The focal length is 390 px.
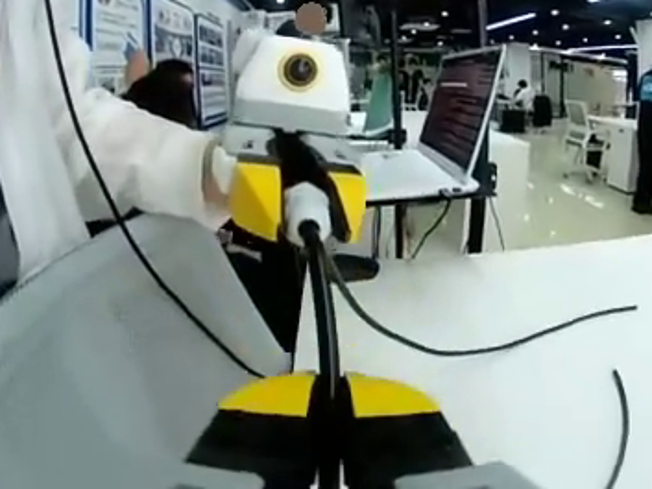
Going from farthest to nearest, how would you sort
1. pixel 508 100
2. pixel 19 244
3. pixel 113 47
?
pixel 508 100 → pixel 113 47 → pixel 19 244

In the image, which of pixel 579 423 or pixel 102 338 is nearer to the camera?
pixel 102 338

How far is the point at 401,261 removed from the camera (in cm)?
71.1

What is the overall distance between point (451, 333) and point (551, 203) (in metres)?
3.336

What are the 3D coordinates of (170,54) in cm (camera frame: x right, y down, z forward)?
(-126.2, -149.3, 268.0)

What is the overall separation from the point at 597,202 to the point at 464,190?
3530 millimetres

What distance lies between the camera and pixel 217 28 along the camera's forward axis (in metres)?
3.573

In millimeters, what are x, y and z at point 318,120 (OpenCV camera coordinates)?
(-5, -78, 239)

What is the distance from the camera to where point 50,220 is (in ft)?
0.817

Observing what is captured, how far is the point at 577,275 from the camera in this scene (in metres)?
0.593

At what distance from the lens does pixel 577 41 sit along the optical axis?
14.057 ft

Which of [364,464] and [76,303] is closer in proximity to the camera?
[364,464]

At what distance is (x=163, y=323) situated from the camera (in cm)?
30.6

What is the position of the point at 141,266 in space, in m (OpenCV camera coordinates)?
(-0.155, 0.022, 0.303)

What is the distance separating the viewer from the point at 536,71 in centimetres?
463.1

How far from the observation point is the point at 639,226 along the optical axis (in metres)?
2.514

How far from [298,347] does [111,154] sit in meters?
0.324

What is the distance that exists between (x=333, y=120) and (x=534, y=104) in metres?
5.774

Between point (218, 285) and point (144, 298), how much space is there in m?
0.103

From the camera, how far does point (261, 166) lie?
0.666 ft

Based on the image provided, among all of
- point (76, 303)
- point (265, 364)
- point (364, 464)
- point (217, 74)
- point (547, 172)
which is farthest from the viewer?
point (547, 172)

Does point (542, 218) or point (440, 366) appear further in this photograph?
point (542, 218)

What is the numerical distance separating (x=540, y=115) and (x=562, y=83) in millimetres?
603
